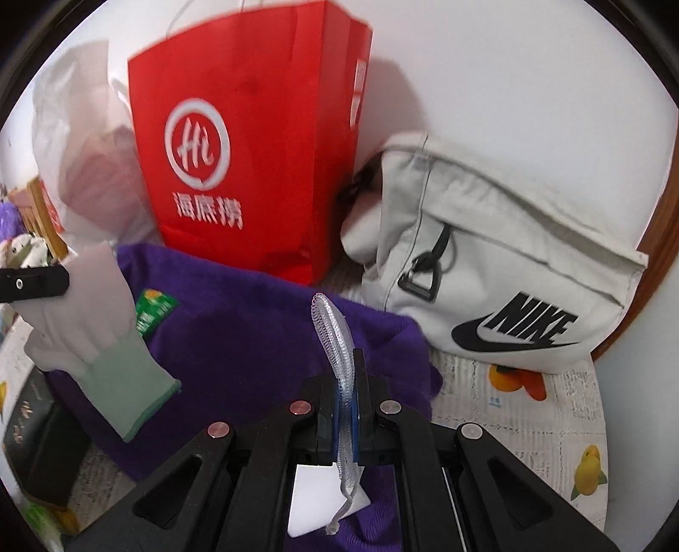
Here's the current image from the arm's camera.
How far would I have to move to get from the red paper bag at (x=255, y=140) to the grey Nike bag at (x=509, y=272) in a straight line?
21.6cm
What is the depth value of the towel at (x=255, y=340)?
22.7cm
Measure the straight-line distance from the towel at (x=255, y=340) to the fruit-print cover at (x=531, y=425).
28.7cm
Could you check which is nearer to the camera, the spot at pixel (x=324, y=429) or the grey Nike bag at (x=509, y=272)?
the spot at pixel (x=324, y=429)
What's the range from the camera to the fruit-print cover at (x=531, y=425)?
18.6cm
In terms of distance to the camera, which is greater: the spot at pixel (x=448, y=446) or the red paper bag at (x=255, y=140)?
the red paper bag at (x=255, y=140)
